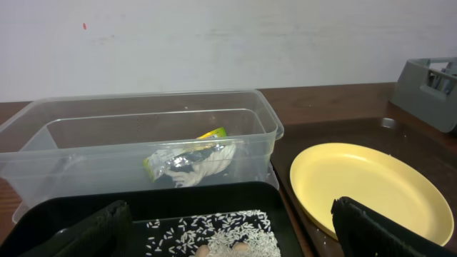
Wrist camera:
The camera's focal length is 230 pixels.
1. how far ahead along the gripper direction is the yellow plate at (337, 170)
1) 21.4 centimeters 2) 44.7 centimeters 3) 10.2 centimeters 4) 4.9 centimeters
1)
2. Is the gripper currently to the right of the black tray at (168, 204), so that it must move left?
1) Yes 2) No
1)
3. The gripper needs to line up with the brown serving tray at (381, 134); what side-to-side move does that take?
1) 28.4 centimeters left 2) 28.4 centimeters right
2)
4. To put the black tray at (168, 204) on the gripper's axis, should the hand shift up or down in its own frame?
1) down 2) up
1)
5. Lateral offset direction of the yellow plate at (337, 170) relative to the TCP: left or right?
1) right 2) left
1)
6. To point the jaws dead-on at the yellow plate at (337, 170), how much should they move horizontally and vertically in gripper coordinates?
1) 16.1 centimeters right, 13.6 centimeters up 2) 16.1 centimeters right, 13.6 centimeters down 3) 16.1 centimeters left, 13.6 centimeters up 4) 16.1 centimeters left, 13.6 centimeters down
2)
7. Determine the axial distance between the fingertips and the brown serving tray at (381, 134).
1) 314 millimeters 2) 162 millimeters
1)
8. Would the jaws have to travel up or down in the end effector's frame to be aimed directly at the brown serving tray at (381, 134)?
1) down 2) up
1)
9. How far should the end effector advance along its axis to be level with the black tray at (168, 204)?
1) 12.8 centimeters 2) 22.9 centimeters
1)
